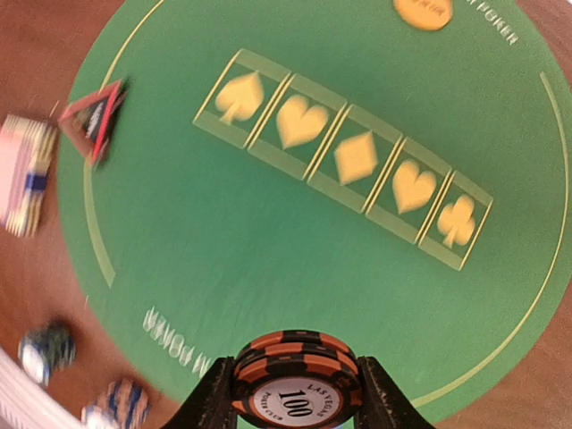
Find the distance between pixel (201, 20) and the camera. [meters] The camera is 0.197 meters from pixel (201, 20).
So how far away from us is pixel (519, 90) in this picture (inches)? That's 7.7 inches.
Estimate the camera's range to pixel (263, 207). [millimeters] 202 millimeters.
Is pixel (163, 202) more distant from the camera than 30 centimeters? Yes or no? No.
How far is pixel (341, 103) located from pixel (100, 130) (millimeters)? Best guess: 178 millimeters.
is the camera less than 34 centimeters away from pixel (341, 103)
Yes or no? Yes.
